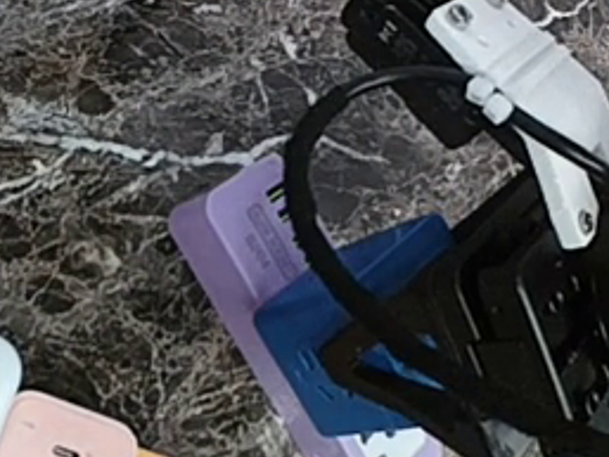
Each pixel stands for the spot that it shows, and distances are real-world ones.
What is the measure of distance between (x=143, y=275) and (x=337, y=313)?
85mm

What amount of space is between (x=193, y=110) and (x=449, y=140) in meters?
0.150

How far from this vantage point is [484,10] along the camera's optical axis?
22.5 cm

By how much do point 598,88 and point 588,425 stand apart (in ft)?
0.313

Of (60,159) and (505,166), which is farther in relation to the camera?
(505,166)

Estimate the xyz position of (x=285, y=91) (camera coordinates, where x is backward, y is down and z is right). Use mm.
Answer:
(-389, -66, -9)

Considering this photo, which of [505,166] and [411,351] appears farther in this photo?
[505,166]

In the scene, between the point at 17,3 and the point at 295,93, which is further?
the point at 295,93

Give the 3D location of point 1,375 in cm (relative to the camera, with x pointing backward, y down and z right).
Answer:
(-18.6, 3.6, -7.4)

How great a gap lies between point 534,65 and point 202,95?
0.178m

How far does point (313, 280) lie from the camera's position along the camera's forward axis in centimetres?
30.9

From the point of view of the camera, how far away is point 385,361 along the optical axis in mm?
270

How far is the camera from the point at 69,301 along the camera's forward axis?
0.298 m

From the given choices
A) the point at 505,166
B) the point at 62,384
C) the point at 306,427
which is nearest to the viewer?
the point at 62,384

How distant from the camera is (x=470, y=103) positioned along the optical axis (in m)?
0.218

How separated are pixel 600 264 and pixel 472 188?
0.253 meters

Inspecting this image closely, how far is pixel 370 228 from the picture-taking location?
404 millimetres

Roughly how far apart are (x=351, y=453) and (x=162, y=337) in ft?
0.298

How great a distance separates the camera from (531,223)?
22.0 centimetres

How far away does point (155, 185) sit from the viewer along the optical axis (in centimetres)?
33.2

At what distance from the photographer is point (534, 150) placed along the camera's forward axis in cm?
20.6

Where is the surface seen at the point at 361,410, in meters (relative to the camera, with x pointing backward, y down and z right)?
(-0.296, 0.067, 0.022)

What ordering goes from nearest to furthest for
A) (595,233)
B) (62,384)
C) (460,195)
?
(595,233), (62,384), (460,195)
